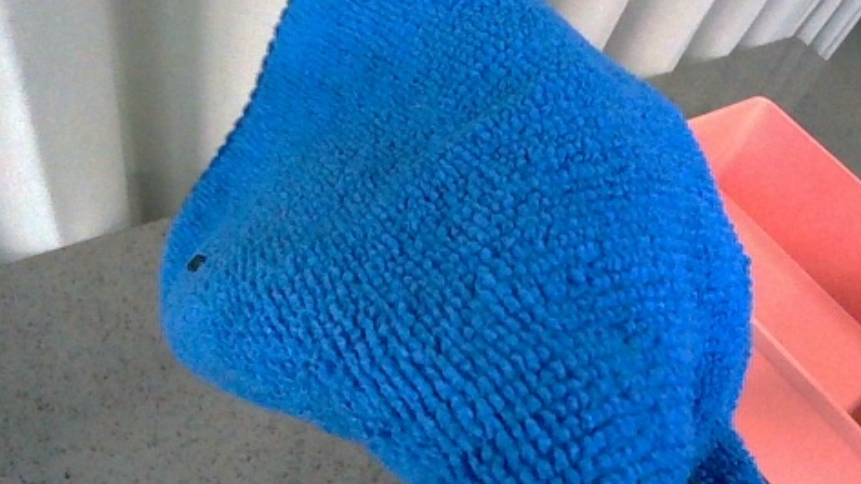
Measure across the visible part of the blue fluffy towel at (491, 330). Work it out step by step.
Actual size ≈ 7.4 cm
Edges: (216, 385), (748, 279)
Apparent size = √((748 - 216)² + (385 - 279)²) = 542 px
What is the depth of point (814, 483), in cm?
46.6
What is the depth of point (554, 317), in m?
0.077
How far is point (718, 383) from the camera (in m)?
0.097
